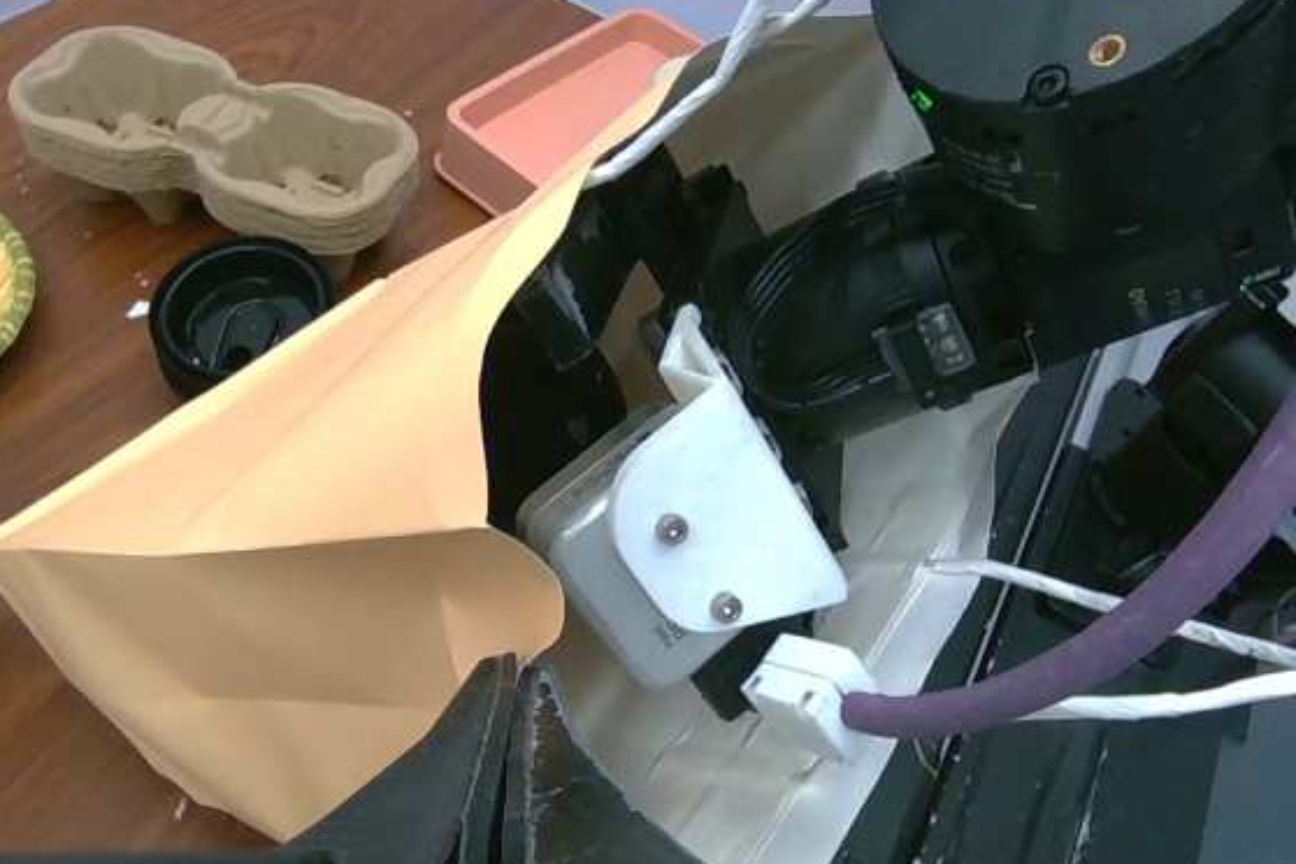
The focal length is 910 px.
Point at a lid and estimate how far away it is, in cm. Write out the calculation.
Position in the image: (235, 298)
Endpoints: (155, 352), (306, 252)
Apparent size = sqrt((306 - 155)^2 + (352 - 252)^2) = 181 px
True size ≈ 8.9 cm
Depth = focal length * true size / apparent size = 910 * 8.9 / 181 = 44.7 cm
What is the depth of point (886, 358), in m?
0.203
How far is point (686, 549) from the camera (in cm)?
16.0
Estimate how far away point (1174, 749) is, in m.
0.429
